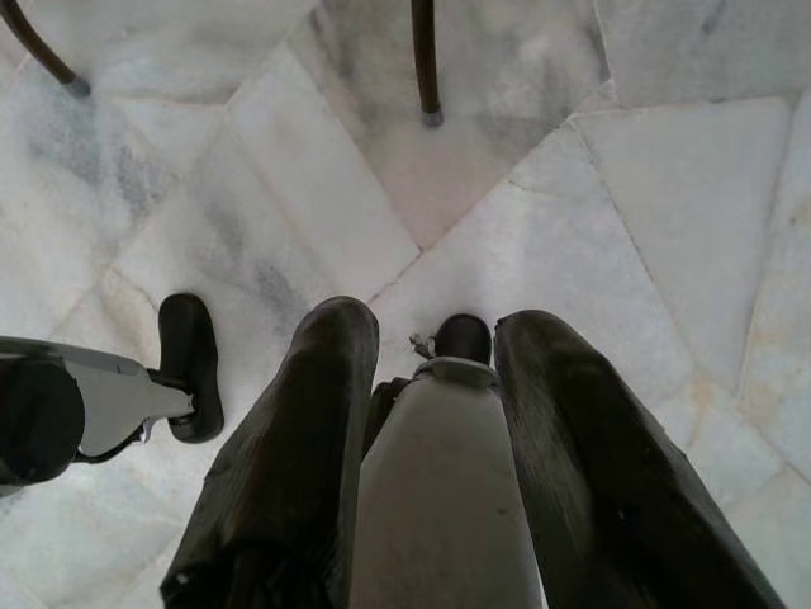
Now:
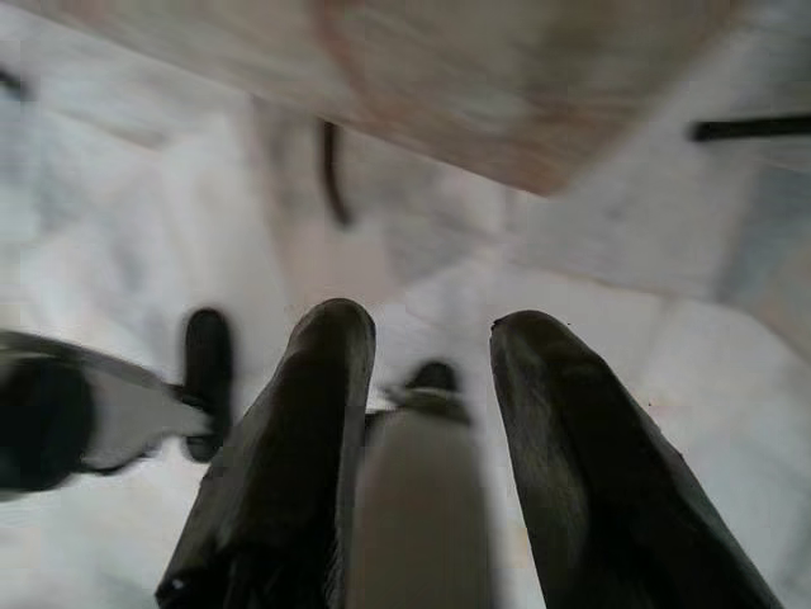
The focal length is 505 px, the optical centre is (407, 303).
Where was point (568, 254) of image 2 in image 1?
[670, 82]
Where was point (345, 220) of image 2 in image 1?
[434, 116]
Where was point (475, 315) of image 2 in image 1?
[591, 172]
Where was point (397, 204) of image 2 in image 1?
[481, 84]
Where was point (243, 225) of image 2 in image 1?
[332, 151]
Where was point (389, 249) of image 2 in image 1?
[485, 131]
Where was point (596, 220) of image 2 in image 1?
[691, 39]
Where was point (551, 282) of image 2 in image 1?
[661, 116]
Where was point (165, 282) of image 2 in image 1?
[268, 231]
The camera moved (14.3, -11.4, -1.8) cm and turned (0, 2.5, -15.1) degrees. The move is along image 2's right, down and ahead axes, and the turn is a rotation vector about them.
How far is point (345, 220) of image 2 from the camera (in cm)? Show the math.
In image 1: (434, 116)
Lens distortion: small
Without the rotation = (434, 116) rotated by (0, -2.5, 15.1) degrees = (460, 127)
Shift in x = 460 - 345 = 115 px
Pixels from centre = 460 - 407 = 53 px
Depth = (focal length * move right - pixels from centre * move ahead) / shift = (505 * 14.3 - 53 * (-1.8)) / 115 = (7221.5 - (-95.4)) / 115 = 7316.9 / 115 = 63.6 cm
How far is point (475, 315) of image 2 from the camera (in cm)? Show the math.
In image 1: (591, 172)
Lens distortion: small
Without the rotation = (591, 172) rotated by (0, -2.5, 15.1) degrees = (594, 223)
Shift in x = 594 - 475 = 119 px
Pixels from centre = 594 - 407 = 187 px
Depth = (focal length * move right - pixels from centre * move ahead) / shift = (505 * 14.3 - 187 * (-1.8)) / 119 = (7221.5 - (-336.6)) / 119 = 7558.1 / 119 = 63.5 cm
